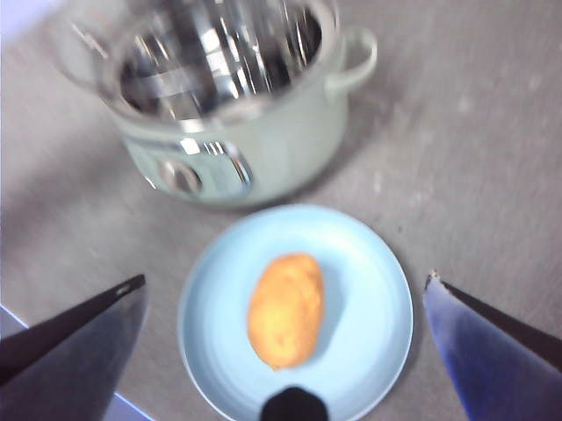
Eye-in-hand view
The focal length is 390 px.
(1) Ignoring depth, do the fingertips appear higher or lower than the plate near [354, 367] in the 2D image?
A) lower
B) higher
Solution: B)
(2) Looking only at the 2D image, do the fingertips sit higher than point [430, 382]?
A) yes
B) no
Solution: A)
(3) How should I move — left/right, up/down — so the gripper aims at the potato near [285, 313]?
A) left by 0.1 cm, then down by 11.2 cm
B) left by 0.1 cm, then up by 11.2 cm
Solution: A)
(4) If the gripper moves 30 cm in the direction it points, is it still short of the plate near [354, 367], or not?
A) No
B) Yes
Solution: A)
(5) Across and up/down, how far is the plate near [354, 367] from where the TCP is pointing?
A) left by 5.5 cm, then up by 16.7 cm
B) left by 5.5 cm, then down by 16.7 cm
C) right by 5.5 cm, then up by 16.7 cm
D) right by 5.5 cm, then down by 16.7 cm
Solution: D)
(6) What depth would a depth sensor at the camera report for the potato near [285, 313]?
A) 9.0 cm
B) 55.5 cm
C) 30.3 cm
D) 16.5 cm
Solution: C)
